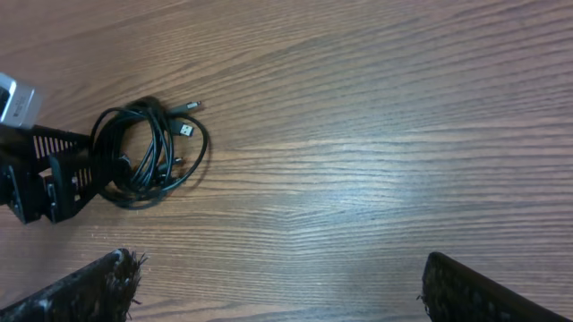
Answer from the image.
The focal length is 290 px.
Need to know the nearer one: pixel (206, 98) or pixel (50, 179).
pixel (50, 179)
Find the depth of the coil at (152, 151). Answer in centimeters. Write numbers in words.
thirty-three centimetres
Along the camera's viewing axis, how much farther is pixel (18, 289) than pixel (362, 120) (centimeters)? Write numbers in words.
nine centimetres
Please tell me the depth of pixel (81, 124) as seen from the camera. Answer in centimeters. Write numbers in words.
forty-one centimetres
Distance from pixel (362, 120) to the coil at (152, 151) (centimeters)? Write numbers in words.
twenty-four centimetres
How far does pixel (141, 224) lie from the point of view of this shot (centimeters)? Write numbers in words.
thirty-five centimetres
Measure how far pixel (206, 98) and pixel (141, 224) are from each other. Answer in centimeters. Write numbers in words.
seventeen centimetres
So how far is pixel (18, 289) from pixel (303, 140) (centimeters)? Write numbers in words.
forty-three centimetres
